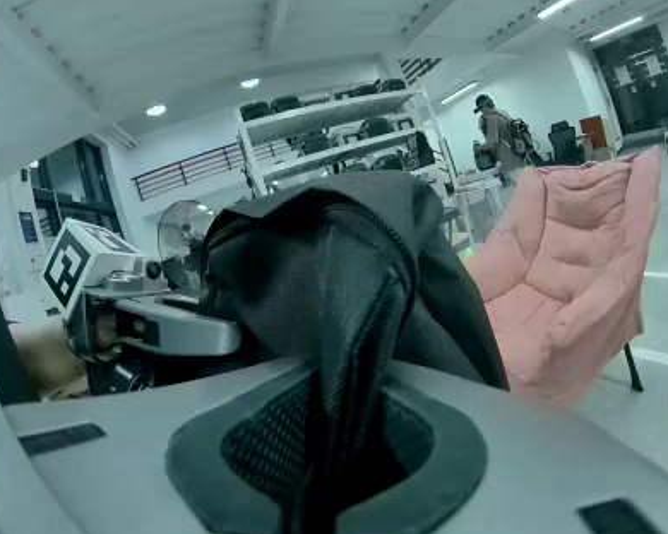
> Of the surface at (506, 403) and the surface at (187, 45), which is a longer way from the camera? Answer in a sentence.
The farther one is the surface at (187, 45).
> distance from camera to the surface at (149, 348)? Tell me briefly.
0.6 feet or so.
> Please give distance of the surface at (550, 338) from the surface at (187, 45). Tell me briefly.
approx 10.8 feet
> I'd like the distance from the camera to the surface at (209, 24). Answer in a sentence.
It's about 5.3 feet away.
> Tell which is farther away: the surface at (163, 88) or the surface at (550, 338). Answer in a sentence.
The surface at (163, 88) is further away.
> From where this photo was taken, how far away is the surface at (261, 108)? Tell me briefly.
Estimated at 6.8 feet.
> What's the 3D distance the surface at (209, 24) to the surface at (149, 348)? Answer in a sentence.
I'd say 9.4 feet.
